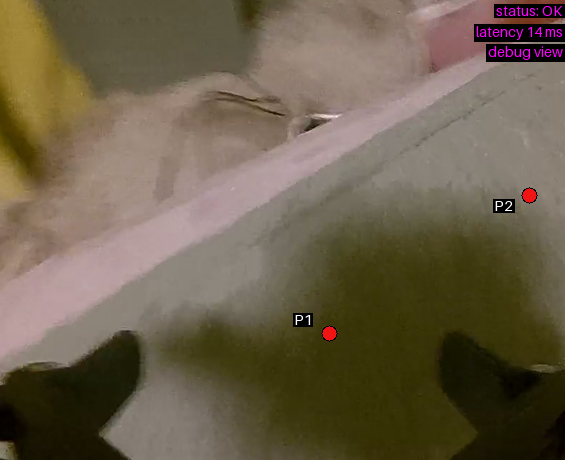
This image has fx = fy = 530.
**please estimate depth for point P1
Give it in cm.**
The distance from the camera to point P1 is 20.3cm.

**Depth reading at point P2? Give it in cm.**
Point P2 is at a depth of 20.9cm.

